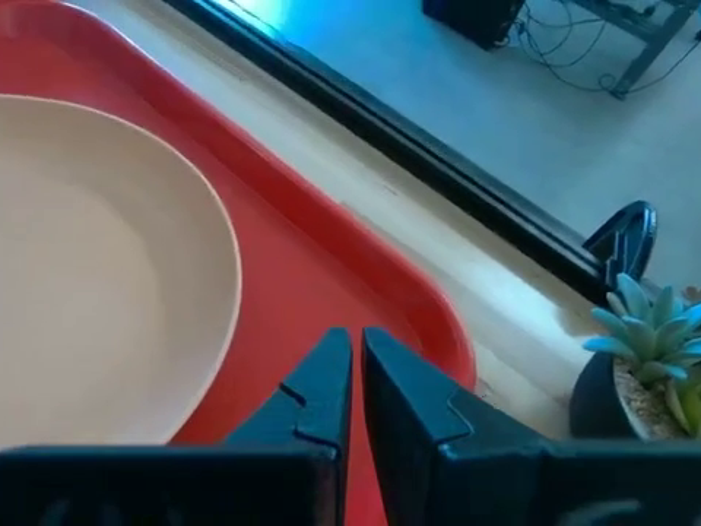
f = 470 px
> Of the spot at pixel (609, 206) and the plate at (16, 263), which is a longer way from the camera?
The spot at pixel (609, 206)
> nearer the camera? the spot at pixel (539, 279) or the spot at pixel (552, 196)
The spot at pixel (539, 279)
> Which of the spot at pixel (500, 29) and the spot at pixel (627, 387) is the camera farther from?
The spot at pixel (500, 29)
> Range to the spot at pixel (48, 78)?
341 millimeters
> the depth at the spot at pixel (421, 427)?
65 millimeters
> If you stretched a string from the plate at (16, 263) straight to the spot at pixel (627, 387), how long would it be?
319 millimeters
